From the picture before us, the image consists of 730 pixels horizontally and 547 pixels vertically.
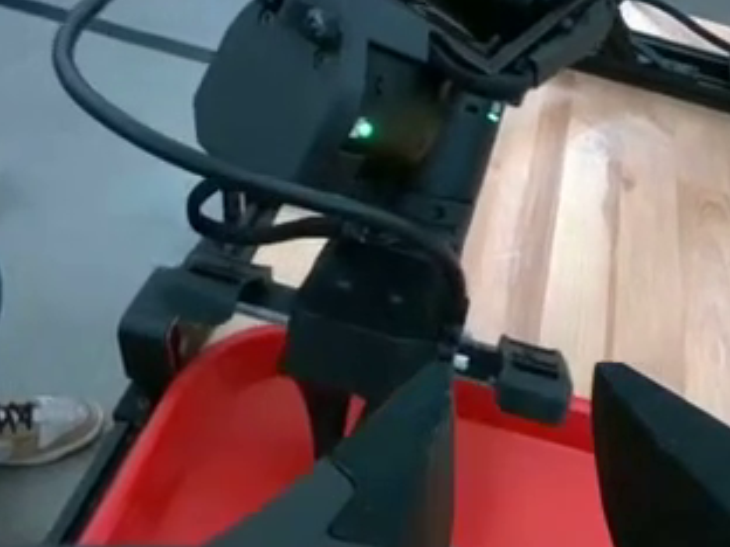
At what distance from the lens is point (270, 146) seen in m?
0.247

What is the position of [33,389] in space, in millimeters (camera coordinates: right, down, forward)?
(-572, 202, 1388)

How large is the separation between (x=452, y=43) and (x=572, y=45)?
5.4 centimetres

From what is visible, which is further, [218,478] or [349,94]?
[218,478]

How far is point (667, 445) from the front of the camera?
75 millimetres

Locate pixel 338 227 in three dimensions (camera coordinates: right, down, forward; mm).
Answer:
(-10, -18, 304)

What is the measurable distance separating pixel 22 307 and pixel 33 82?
75.1 centimetres

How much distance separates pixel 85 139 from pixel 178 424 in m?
1.631

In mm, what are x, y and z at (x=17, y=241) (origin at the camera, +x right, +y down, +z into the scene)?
(-699, -65, 1613)

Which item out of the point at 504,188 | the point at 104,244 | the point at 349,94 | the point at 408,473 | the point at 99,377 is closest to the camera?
the point at 408,473

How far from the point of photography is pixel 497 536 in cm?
36.4

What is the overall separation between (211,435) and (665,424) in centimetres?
33.3

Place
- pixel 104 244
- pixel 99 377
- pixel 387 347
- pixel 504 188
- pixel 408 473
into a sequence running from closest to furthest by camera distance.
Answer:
pixel 408 473 < pixel 387 347 < pixel 504 188 < pixel 99 377 < pixel 104 244

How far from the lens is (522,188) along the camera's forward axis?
554 mm

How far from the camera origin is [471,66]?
0.269m

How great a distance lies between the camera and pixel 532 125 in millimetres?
613

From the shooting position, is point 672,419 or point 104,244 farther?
point 104,244

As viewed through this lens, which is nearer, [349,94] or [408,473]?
[408,473]

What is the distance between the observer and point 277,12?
0.825 feet

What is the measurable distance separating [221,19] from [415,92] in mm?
2157

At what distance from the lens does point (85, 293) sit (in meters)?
1.538

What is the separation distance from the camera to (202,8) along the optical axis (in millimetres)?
2308

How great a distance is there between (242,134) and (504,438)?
0.233 m
